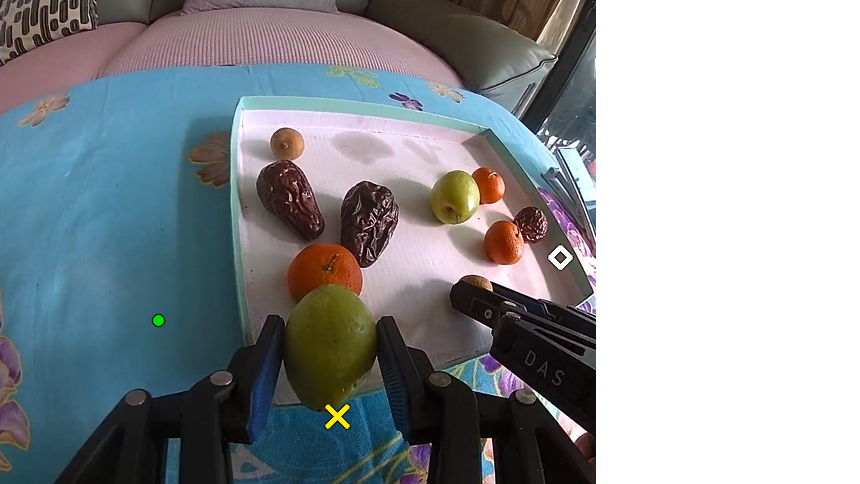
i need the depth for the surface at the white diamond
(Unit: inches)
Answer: 7.8 inches
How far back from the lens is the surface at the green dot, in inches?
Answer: 5.5 inches
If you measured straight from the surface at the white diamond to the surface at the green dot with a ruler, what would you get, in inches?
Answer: 13.1 inches
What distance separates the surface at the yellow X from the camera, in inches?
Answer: 4.9 inches
